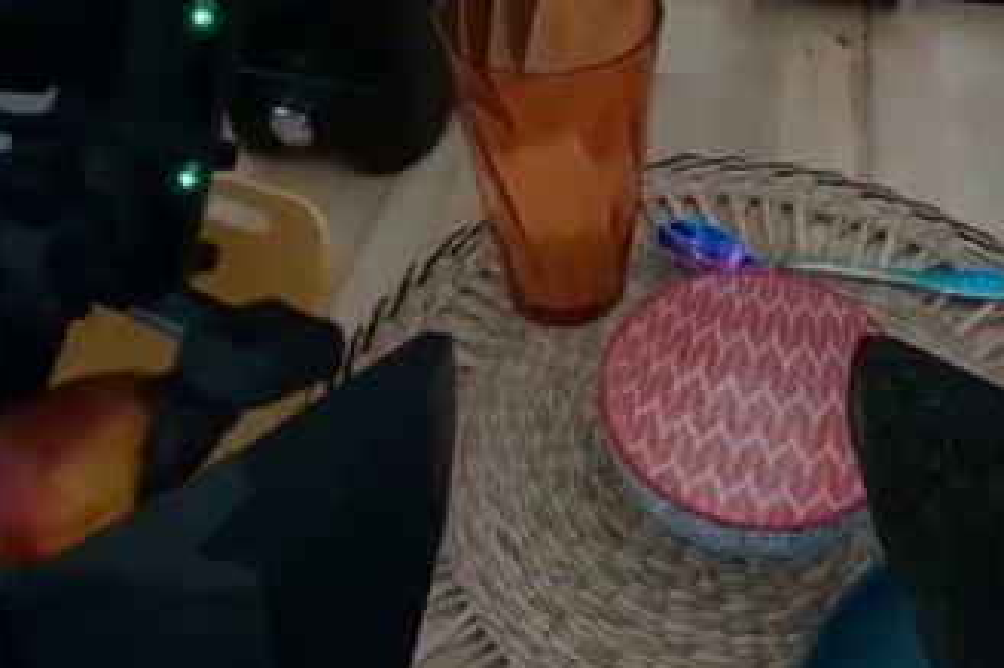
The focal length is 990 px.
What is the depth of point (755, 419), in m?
0.377
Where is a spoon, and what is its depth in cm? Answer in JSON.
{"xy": [691, 239], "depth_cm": 49.3}
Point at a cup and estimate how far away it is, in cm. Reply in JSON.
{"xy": [550, 19], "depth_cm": 43.5}
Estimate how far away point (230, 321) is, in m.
0.338
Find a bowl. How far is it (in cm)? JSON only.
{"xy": [727, 361], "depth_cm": 39.6}
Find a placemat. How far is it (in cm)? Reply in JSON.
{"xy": [611, 645], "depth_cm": 37.2}
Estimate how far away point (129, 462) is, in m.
0.330
